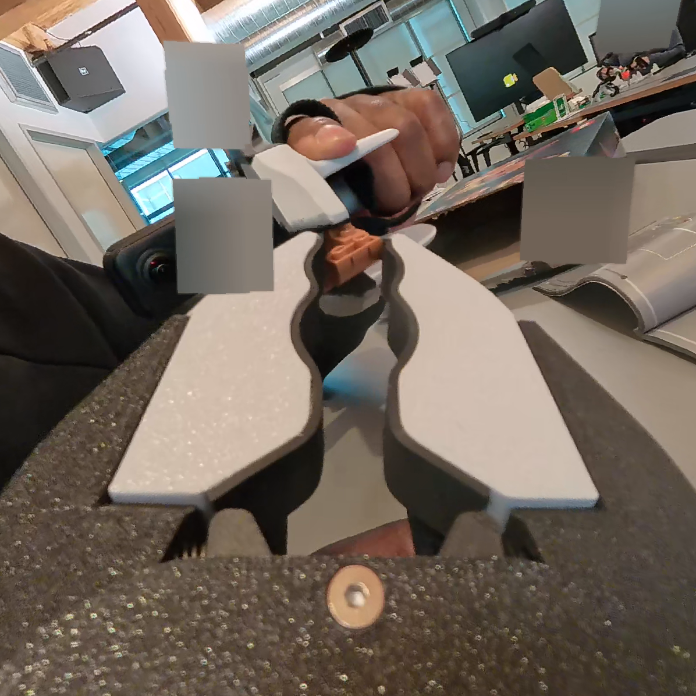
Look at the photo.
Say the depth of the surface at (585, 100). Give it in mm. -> The surface at (585, 100) appears at a camera distance of 3169 millimeters.
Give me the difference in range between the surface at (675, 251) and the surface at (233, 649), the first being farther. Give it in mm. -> From the viewpoint, the surface at (675, 251) is farther than the surface at (233, 649) by approximately 205 millimeters.
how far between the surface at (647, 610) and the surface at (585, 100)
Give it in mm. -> The 3D distance between the surface at (647, 610) and the surface at (585, 100) comes to 4022 millimeters.
